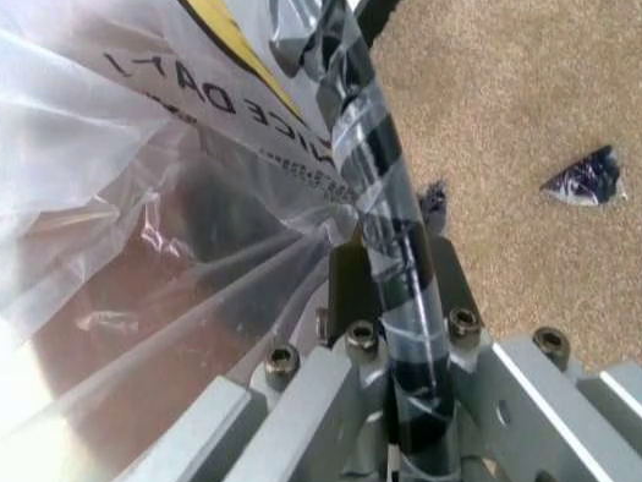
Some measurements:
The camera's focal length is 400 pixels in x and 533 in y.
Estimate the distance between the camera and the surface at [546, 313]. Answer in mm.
about 356 mm
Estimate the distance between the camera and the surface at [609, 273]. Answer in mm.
about 330 mm
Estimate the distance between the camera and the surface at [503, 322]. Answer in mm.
about 377 mm
